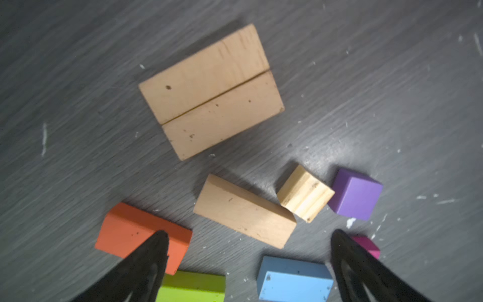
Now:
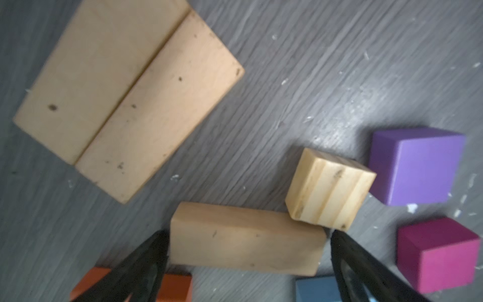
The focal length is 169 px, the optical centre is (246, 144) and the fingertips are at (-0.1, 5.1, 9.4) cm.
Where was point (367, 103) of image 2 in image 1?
[340, 150]
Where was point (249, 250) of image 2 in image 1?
[247, 218]
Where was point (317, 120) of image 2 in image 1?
[310, 150]
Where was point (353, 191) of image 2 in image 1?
[319, 198]
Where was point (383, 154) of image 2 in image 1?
[341, 182]
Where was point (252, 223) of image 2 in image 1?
[255, 200]
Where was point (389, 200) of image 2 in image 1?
[338, 210]
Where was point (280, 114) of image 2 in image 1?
[291, 139]
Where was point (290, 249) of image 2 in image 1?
[273, 225]
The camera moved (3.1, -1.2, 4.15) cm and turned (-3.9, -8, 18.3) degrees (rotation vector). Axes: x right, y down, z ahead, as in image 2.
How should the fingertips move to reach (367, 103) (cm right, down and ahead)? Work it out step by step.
In image 1: (340, 150)
Lens distortion: small
Without the rotation = (340, 150) rotated by (3.9, 8, -18.3) degrees = (369, 102)
Parallax in x = 369 - 367 = 2 px, too small to triangulate
Estimated depth ≈ 7.9 cm
Right of the camera = (x - centre x) * depth / focal length = (367 - 246) * 7.9 / 169 = 5.7 cm
Down from the camera = (y - centre y) * depth / focal length = (103 - 144) * 7.9 / 169 = -1.9 cm
From the fingertips = (right, down, depth) - fingertips = (5.7, -1.9, 7.9) - (-0.1, 5.1, 9.4) = (5.8, -7.0, -1.5) cm
Between the fingers? no
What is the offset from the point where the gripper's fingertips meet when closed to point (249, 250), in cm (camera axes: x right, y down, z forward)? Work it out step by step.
In image 1: (247, 218)
Lens distortion: small
Without the rotation = (247, 218) rotated by (3.9, 8, -18.3) degrees = (291, 198)
Parallax in y = 198 - 250 = -52 px
Pixels from centre = 198 - 144 = 54 px
Depth = (focal length * move down - pixels from centre * move ahead) / parallax = (169 * (-1.2) - 54 * 4.15) / (-52) = (-202.8 - 224.1) / (-52) = -426.9 / (-52) = 8.2 cm
Right of the camera ≈ 0.2 cm
Down from the camera ≈ 4.8 cm
From the fingertips = (right, down, depth) - fingertips = (0.2, 4.8, 8.2) - (-0.1, 5.1, 9.4) = (0.3, -0.3, -1.2) cm
Between the fingers? yes
